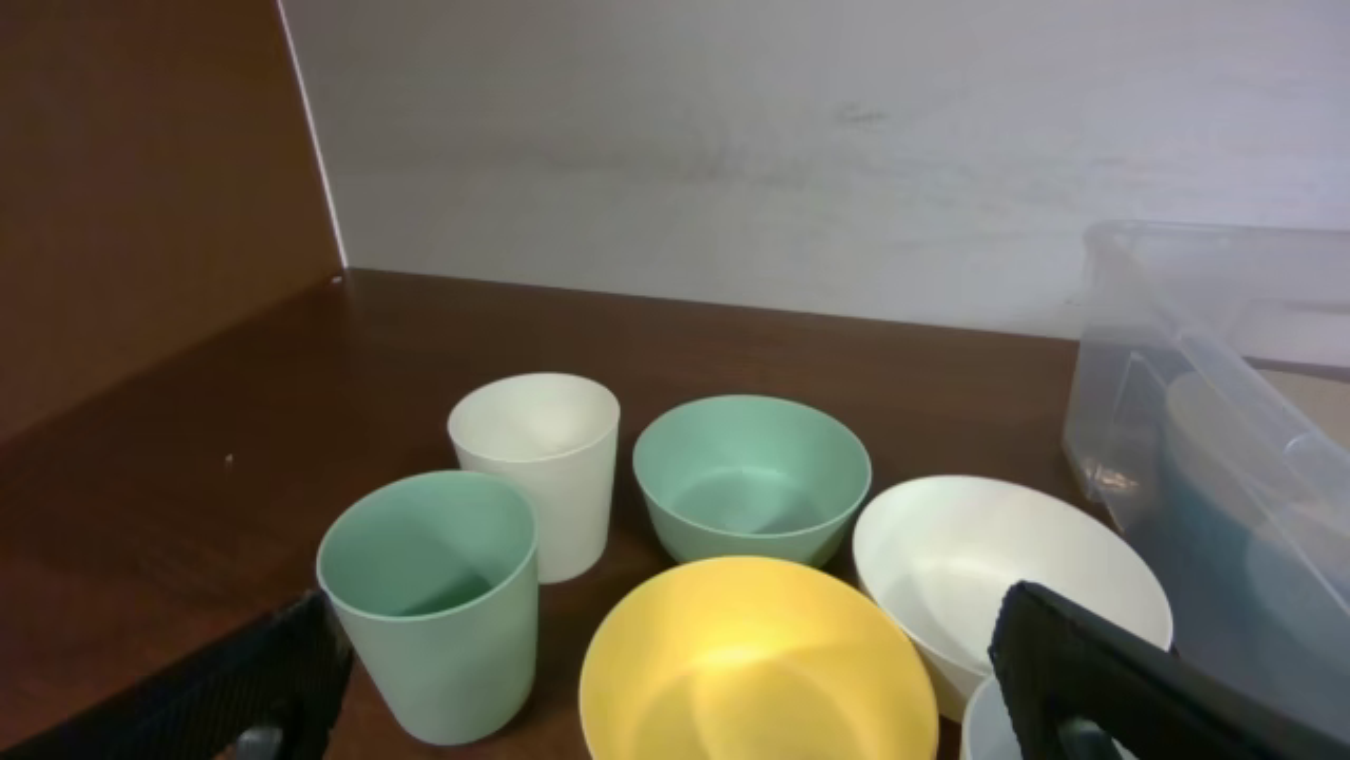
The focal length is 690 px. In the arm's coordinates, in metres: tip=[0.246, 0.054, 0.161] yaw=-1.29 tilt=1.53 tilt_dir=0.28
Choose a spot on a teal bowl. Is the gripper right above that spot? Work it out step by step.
Teal bowl: pixel (751, 465)
Going straight down, the gripper lands: below the picture
Gap right in the picture ≈ 0.044 m
Gap up in the picture ≈ 0.268 m
Picture right, in the arm's axes = (cos(yaw), sin(yaw)) = (cos(-1.29), sin(-1.29)) = (0.277, -0.961)
Picture up, in the arm's axes = (-sin(yaw), cos(yaw)) = (0.961, 0.277)
Move = gap right × picture right + gap up × picture up = 0.044 × (0.277, -0.961) + 0.268 × (0.961, 0.277) = (0.270, 0.032) m
Target = tip + move = (0.246, 0.054) + (0.270, 0.032) = (0.516, 0.086) m
Length of the move = √(0.270² + 0.032²) = 0.272 m
Lined up (within 0.02 m)? 0.272 ≥ 0.02, so no
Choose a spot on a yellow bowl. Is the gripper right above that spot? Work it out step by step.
Yellow bowl: pixel (747, 666)
Going straight down, the gripper lands: below the picture
Gap right in the picture ≈ 0.031 m
Gap up in the picture ≈ 0.128 m
Picture right, in the arm's axes = (cos(yaw), sin(yaw)) = (cos(-1.29), sin(-1.29)) = (0.277, -0.961)
Picture up, in the arm's axes = (-sin(yaw), cos(yaw)) = (0.961, 0.277)
Move = gap right × picture right + gap up × picture up = 0.031 × (0.277, -0.961) + 0.128 × (0.961, 0.277) = (0.132, 0.006) m
Target = tip + move = (0.246, 0.054) + (0.132, 0.006) = (0.378, 0.060) m
Length of the move = √(0.132² + 0.006²) = 0.132 m
Lined up (within 0.02 m)? 0.132 ≥ 0.02, so no
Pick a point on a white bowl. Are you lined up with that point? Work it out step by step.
White bowl: pixel (958, 535)
Going straight down, the gripper lands: below the picture
Gap right in the picture ≈ 0.141 m
Gap up in the picture ≈ 0.197 m
Picture right, in the arm's axes = (cos(yaw), sin(yaw)) = (cos(-1.29), sin(-1.29)) = (0.277, -0.961)
Picture up, in the arm's axes = (-sin(yaw), cos(yaw)) = (0.961, 0.277)
Move = gap right × picture right + gap up × picture up = 0.141 × (0.277, -0.961) + 0.197 × (0.961, 0.277) = (0.228, -0.081) m
Target = tip + move = (0.246, 0.054) + (0.228, -0.081) = (0.474, -0.027) m
Length of the move = √(0.228² + (-0.081)²) = 0.242 m
Lined up (within 0.02 m)? 0.242 ≥ 0.02, so no
